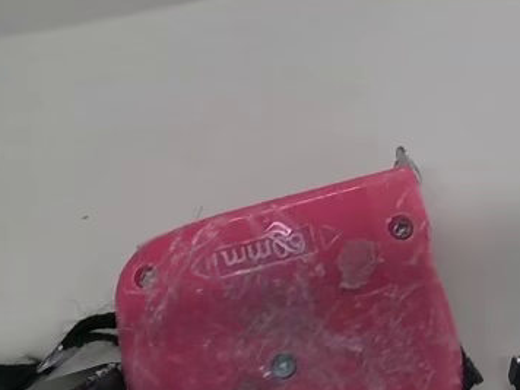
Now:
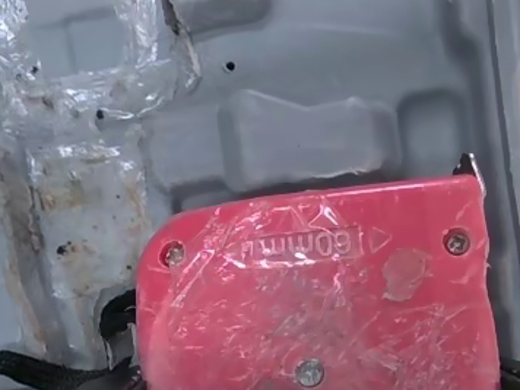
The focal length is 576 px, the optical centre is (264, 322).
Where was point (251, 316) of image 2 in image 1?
moved
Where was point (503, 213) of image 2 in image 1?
out of view
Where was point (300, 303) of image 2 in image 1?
moved
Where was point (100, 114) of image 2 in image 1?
out of view
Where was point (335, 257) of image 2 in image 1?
moved
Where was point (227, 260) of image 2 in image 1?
moved
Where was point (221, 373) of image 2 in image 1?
moved
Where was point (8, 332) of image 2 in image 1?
out of view
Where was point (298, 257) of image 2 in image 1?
moved
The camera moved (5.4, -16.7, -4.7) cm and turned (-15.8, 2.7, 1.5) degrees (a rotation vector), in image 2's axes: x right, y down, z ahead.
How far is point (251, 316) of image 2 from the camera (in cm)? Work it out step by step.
In image 1: it moved, so can't triangulate
Estimated depth ≈ 9.1 cm
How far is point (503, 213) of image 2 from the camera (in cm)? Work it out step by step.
In image 1: out of view, so can't triangulate
Estimated depth ≈ 11.9 cm
